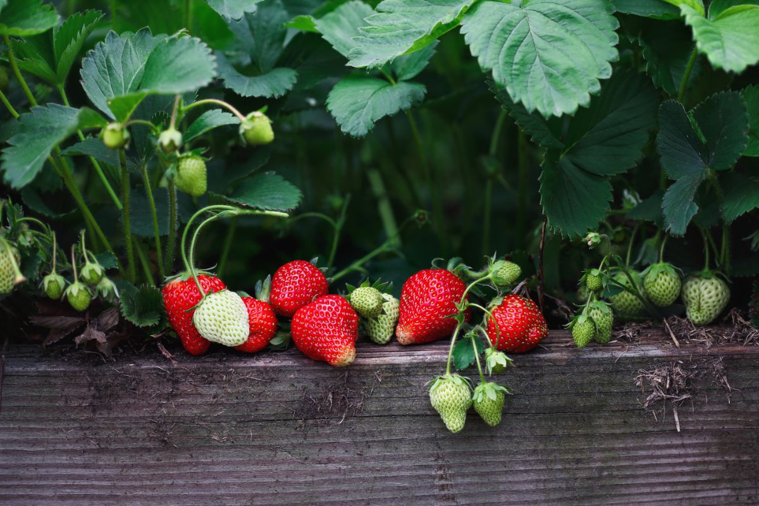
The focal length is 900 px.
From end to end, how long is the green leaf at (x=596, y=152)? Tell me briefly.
Best guess, 0.101 m.
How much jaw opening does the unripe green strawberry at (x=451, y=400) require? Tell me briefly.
0.021 m, roughly.
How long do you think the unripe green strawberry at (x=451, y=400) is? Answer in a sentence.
My estimate is 0.030 m.
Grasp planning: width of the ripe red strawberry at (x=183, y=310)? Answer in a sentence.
My estimate is 0.033 m.
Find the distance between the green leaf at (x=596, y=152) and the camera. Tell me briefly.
About 0.518 m from the camera.
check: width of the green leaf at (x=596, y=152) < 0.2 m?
yes
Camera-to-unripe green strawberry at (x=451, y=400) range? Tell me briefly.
Roughly 0.459 m from the viewpoint.
